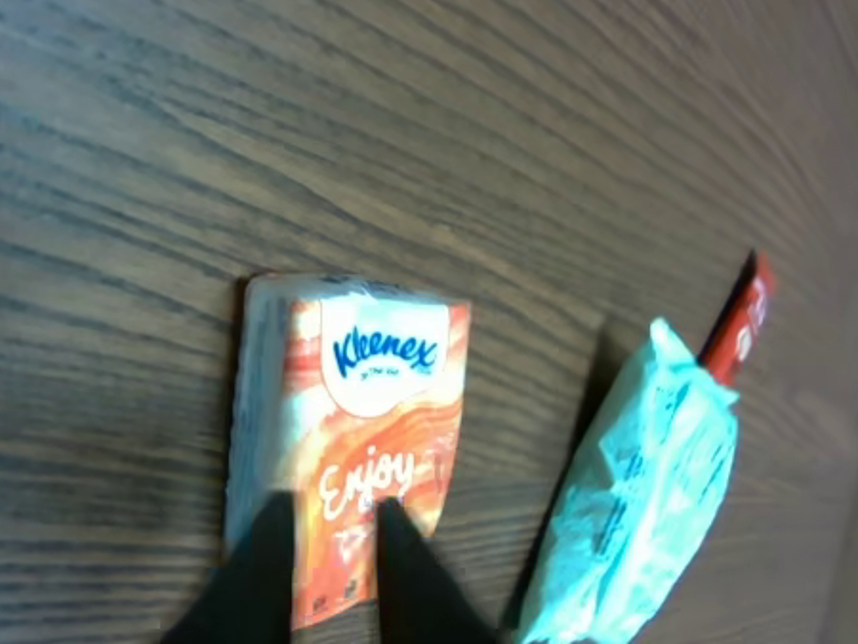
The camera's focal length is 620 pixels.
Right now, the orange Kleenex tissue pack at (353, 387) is 3.6 cm from the gripper tips.
